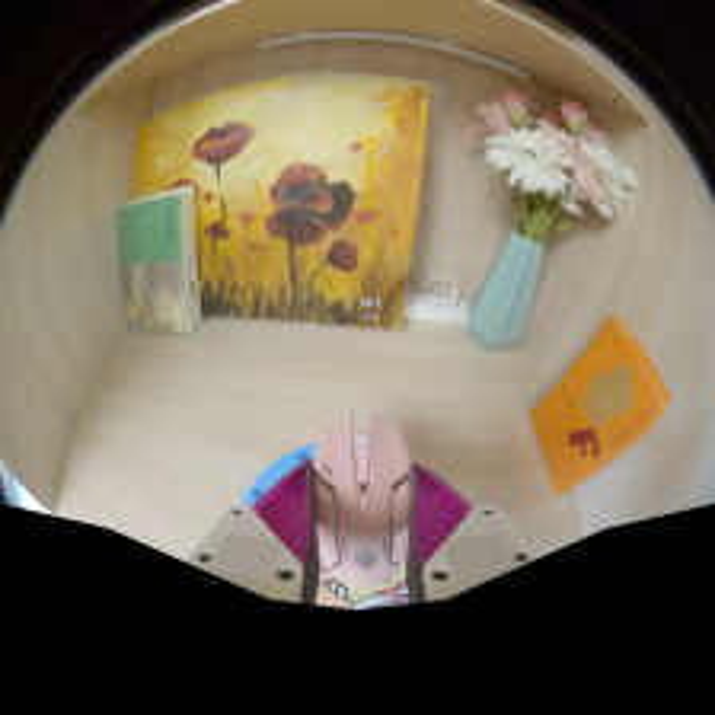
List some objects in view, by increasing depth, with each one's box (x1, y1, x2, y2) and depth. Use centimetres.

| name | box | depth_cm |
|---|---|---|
| green book | [118, 185, 201, 335] | 30.9 |
| poppy flower painting | [131, 73, 428, 329] | 31.9 |
| light blue vase | [466, 233, 543, 351] | 36.6 |
| white power strip | [405, 294, 469, 326] | 46.5 |

